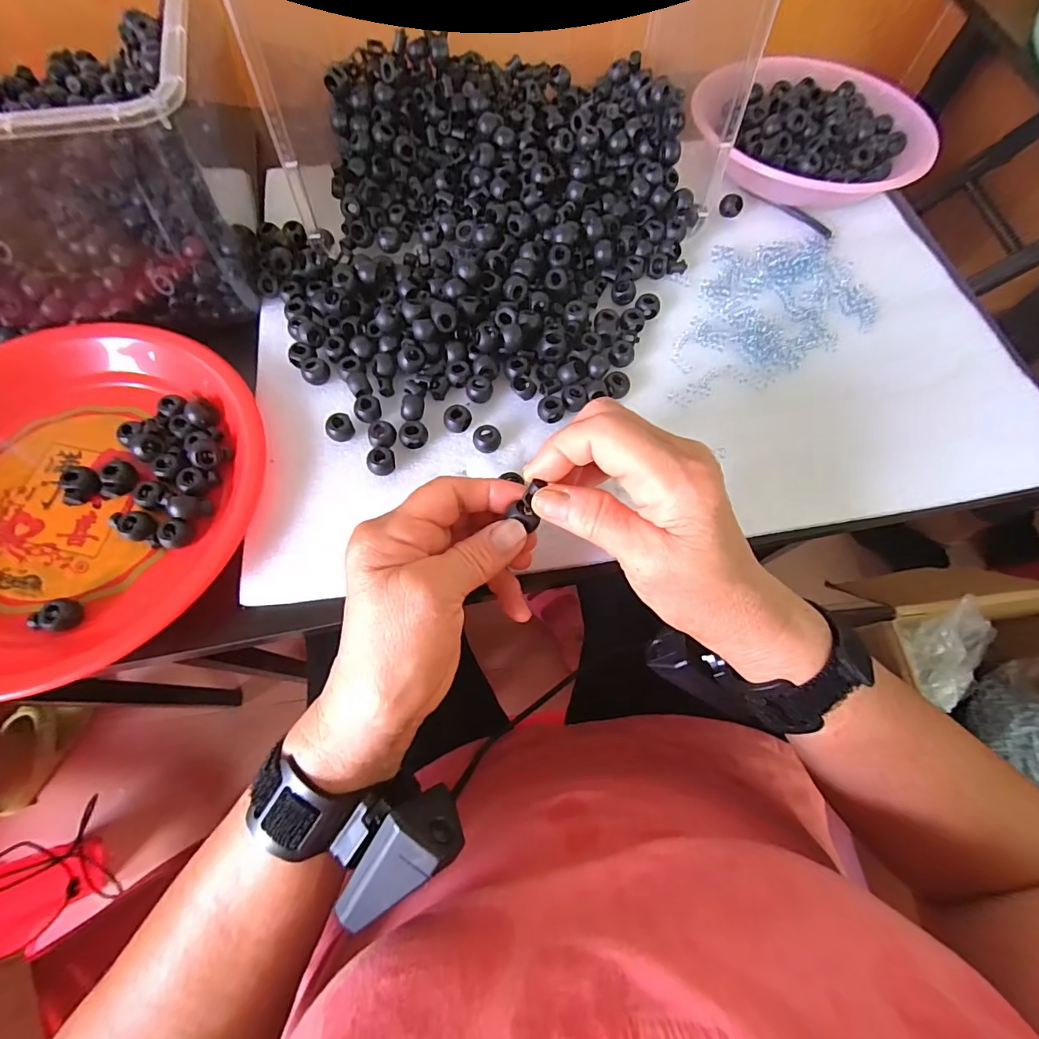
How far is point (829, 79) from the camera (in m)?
0.388
